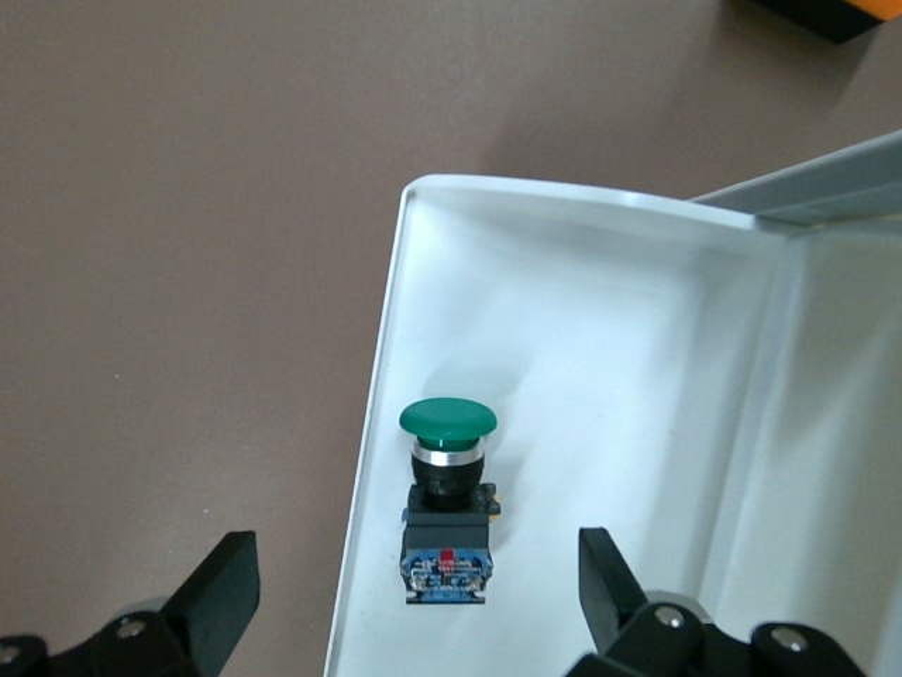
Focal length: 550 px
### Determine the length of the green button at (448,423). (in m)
0.038 m

